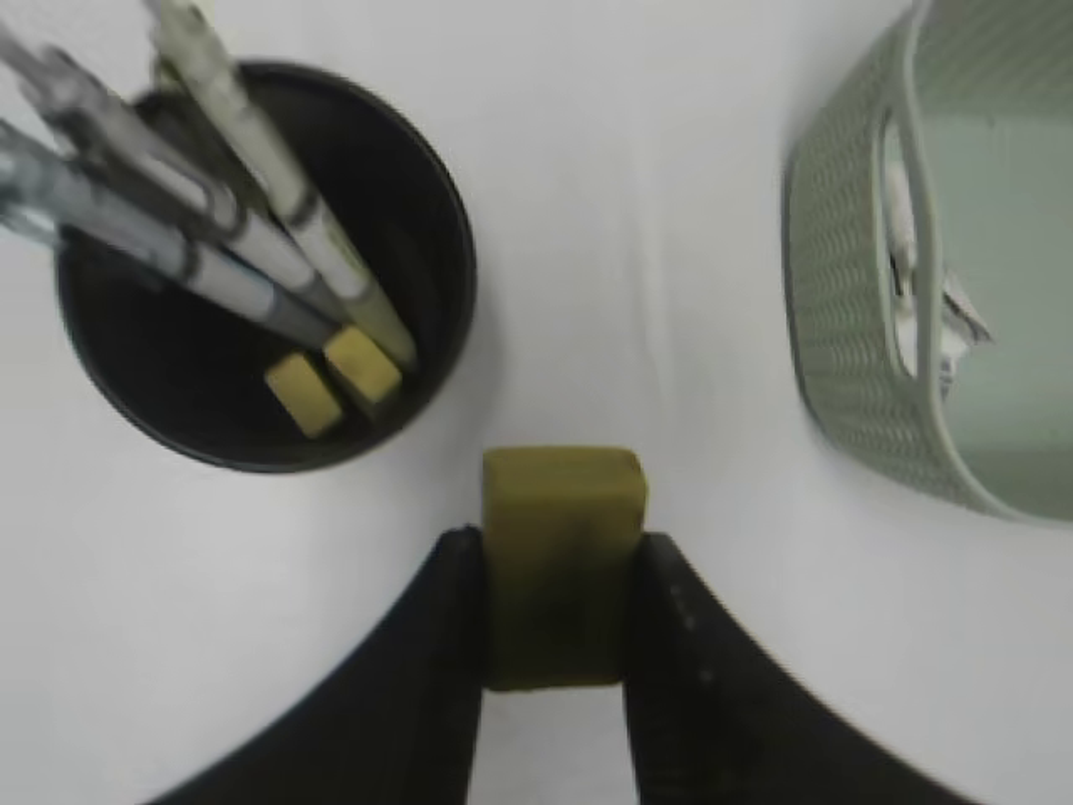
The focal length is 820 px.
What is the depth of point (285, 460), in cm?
17.0
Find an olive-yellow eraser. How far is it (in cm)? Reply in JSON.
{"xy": [560, 537], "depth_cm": 11.1}
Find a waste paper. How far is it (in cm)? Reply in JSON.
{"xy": [959, 326], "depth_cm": 29.8}
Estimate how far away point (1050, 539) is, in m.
0.310
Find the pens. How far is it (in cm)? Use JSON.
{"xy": [270, 245], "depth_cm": 18.7}
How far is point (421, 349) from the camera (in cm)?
24.3
